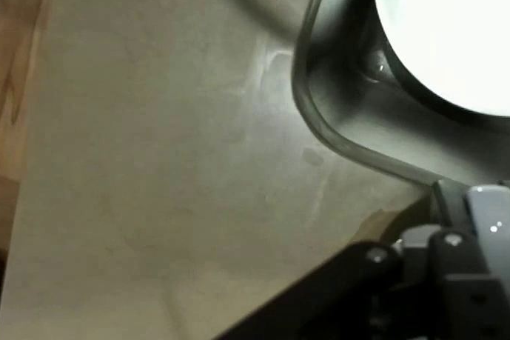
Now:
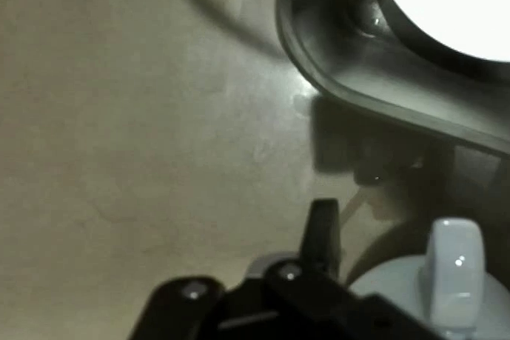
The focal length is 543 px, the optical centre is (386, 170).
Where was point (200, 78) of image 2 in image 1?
[223, 129]
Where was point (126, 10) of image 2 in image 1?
[163, 69]
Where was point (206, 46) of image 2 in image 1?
[230, 102]
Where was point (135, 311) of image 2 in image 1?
[150, 328]
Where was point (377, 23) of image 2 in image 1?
[381, 69]
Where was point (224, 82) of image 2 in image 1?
[244, 133]
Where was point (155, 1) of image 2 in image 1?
[189, 63]
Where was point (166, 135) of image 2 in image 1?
[189, 175]
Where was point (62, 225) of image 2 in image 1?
[92, 249]
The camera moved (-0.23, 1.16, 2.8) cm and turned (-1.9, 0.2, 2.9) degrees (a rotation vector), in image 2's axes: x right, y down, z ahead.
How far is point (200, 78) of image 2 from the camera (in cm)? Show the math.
In image 1: (223, 129)
Lens distortion: small
Without the rotation = (223, 129) rotated by (1.9, -0.2, -2.9) degrees = (218, 119)
Shift in y = 119 − 78 = 41 px
Pixels from centre = 119 − 170 = -51 px
Depth = (focal length × move down − pixels from centre × move ahead) / shift = (543 × 1.16 − (-51) × 2.8) / 41 = (629.88 − (-142.8)) / 41 = 772.68 / 41 = 18.8 cm
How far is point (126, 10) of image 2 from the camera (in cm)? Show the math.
In image 1: (163, 69)
Lens distortion: small
Without the rotation = (163, 69) rotated by (1.9, -0.2, -2.9) degrees = (154, 62)
Shift in y = 62 − 10 = 52 px
Pixels from centre = 62 − 170 = -108 px
Depth = (focal length × move down − pixels from centre × move ahead) / shift = (543 × 1.16 − (-108) × 2.8) / 52 = (629.88 − (-302.4)) / 52 = 932.28 / 52 = 17.9 cm
